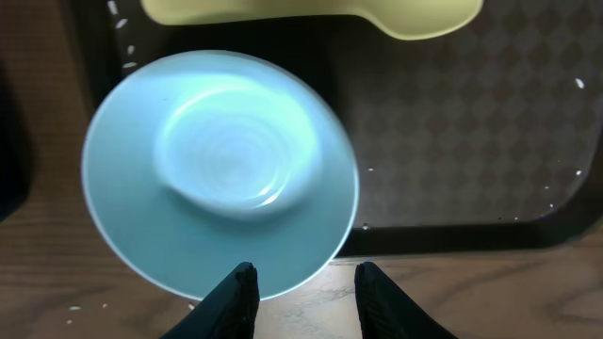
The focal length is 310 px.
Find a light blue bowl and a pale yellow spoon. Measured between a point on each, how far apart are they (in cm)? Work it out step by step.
Light blue bowl: at (171, 231), depth ≈ 16.8 cm
Pale yellow spoon: at (411, 19), depth ≈ 14.8 cm
Gap across the image ≈ 16.5 cm
Depth gap = 16.8 - 14.8 = 2.0 cm
Straight-line distance = √(gap across the image² + depth gap²) = √(16.5² + 2.0²) = 16.6 cm
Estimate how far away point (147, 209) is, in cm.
16.2
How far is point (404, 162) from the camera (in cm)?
18.2
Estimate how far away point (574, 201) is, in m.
0.192
